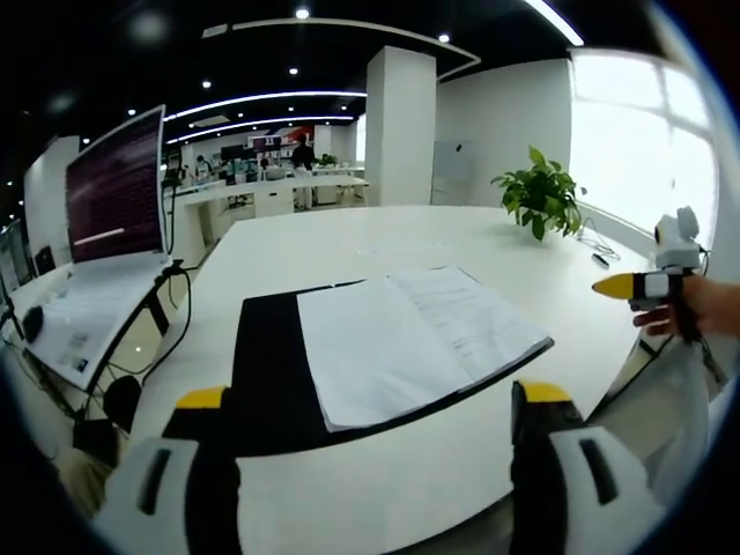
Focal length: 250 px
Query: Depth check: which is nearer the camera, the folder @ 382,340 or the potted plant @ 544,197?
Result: folder
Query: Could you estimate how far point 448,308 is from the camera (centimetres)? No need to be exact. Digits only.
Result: 41
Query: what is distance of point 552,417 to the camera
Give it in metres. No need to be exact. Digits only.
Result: 0.06
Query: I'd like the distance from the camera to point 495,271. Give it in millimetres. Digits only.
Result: 571
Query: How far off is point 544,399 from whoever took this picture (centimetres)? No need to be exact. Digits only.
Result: 7
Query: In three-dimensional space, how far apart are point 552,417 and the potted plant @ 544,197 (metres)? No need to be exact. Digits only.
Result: 0.96
